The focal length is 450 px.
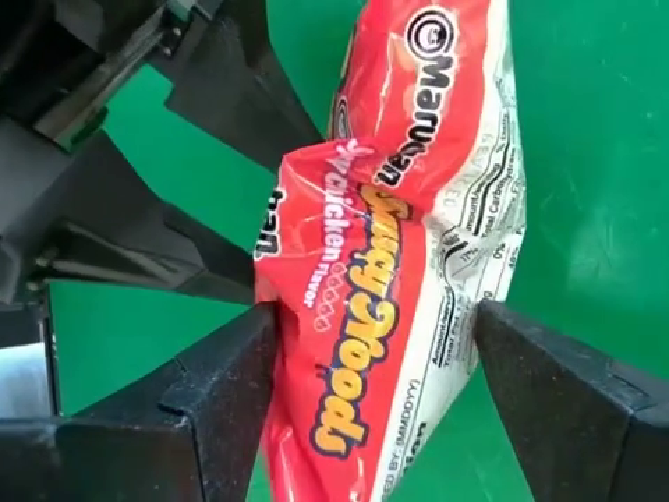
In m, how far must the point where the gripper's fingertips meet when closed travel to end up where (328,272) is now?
0.027

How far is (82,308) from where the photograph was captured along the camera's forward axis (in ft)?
1.046

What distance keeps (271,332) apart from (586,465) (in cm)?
6.1

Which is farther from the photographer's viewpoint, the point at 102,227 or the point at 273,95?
the point at 273,95

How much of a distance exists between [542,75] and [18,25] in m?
0.140

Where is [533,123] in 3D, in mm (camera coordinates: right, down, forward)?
(63, -41, 142)

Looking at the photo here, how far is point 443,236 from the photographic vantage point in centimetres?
9.5

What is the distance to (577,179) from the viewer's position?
133 mm

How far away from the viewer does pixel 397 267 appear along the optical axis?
0.091 metres

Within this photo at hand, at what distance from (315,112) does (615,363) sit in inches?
6.16

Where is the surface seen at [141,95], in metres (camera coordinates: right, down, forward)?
(-0.120, -0.097, 0.283)

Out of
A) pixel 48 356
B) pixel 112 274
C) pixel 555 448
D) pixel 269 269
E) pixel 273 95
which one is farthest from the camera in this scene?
pixel 48 356

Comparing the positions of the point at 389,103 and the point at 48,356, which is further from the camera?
the point at 48,356

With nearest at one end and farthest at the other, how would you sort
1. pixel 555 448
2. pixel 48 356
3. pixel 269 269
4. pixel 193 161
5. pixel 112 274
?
pixel 555 448, pixel 269 269, pixel 112 274, pixel 193 161, pixel 48 356

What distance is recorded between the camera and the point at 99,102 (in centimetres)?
11.9

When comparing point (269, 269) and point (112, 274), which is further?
point (112, 274)

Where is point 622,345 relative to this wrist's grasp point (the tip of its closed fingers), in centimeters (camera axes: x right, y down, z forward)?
(6.8, 0.8, 1.6)

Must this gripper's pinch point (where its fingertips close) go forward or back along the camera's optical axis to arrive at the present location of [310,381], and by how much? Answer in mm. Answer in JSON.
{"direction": "back", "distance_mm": 20}

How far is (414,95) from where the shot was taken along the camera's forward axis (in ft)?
0.301

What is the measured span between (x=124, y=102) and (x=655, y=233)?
0.977 feet

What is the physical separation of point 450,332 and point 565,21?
10.8 cm

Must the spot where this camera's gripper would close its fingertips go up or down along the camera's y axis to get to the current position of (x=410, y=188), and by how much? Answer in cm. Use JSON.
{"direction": "up", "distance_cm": 3.1}

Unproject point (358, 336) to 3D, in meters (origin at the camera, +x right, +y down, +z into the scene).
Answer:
(0.005, 0.017, 0.088)

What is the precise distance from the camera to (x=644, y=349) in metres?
0.122

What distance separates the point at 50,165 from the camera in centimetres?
9.5

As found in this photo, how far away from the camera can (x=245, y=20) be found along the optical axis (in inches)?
5.55

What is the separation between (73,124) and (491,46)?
0.322 feet
